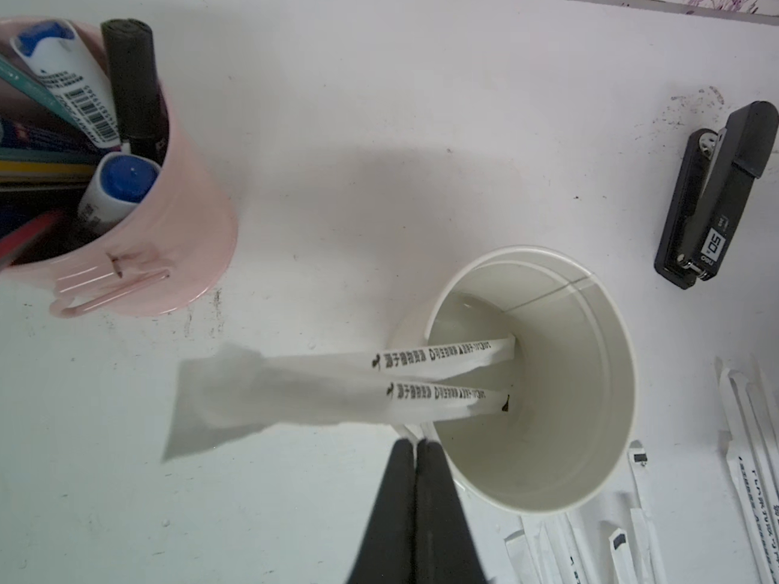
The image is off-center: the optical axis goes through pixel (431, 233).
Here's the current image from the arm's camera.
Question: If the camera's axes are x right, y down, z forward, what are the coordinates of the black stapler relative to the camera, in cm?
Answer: (23.4, -5.3, 31.9)

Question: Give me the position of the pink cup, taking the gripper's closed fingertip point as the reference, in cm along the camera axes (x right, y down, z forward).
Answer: (-11.7, -3.5, 7.1)

